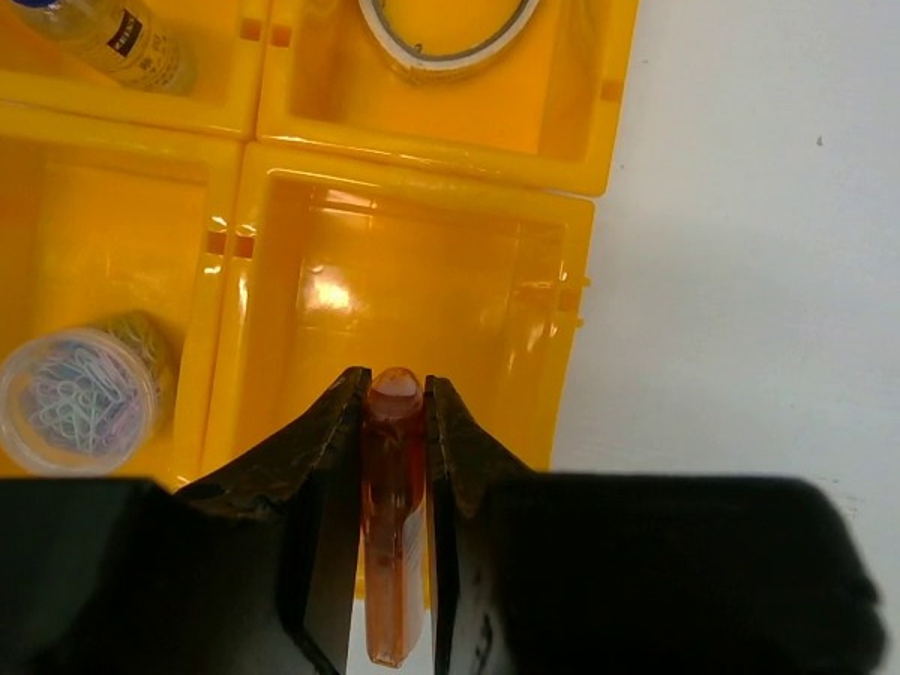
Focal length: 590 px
1. if the hand moves 100mm straight ahead, does it still fall short of the orange-yellow tray at (420,180)
nope
2. Say whether the arm needs to shift left or right to align with the blue-capped bottle at (90,15).
Left, as far as I can tell.
3. Would a 50mm advance of the TCP along its approach vector fall short of the blue-capped bottle at (90,15)?
yep
4. how far sideways is the orange-yellow tray at (420,180) from the tool tip
No need to be exact.
Probably 6mm to the right.
